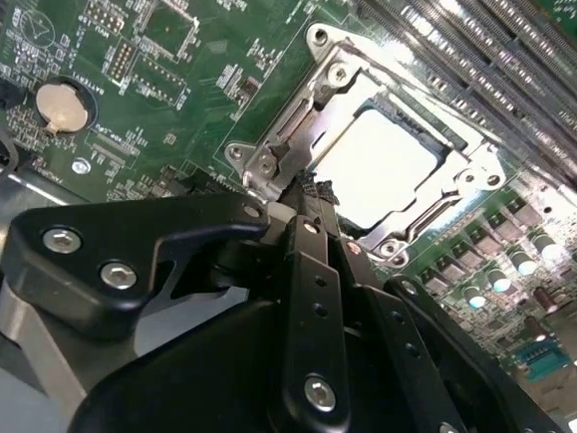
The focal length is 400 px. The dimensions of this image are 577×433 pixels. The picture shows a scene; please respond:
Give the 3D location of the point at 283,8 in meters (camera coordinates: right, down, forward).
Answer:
(-0.002, -0.072, 0.136)

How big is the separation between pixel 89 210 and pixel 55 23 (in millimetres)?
102

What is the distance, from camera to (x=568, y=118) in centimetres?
15.3

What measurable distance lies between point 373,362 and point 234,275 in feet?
0.144

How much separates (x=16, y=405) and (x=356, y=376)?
273 millimetres

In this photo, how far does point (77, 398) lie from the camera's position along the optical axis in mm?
61

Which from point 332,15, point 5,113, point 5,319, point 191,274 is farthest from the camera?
point 5,113

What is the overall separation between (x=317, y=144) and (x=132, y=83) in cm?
7.6

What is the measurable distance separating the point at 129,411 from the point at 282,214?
0.276 feet

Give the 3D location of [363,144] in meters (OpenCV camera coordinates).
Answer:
(0.029, -0.028, 0.154)

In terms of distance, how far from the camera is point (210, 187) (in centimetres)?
17.1

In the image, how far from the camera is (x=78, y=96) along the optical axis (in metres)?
0.149

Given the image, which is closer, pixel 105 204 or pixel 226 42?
pixel 105 204

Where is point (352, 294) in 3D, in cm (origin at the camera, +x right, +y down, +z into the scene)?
(1.7, 2.0, 10.4)

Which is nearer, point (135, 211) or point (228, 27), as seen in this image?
point (135, 211)

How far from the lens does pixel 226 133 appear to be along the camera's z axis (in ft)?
0.531

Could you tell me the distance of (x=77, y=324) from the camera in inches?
2.60

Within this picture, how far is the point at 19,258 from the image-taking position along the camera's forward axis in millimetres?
65

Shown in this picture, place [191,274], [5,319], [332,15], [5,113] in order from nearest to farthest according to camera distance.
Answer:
[5,319], [191,274], [332,15], [5,113]

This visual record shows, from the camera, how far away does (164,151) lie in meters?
0.167

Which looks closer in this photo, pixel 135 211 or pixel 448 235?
pixel 135 211

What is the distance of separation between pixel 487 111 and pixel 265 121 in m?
0.085

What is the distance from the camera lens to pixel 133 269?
72 mm
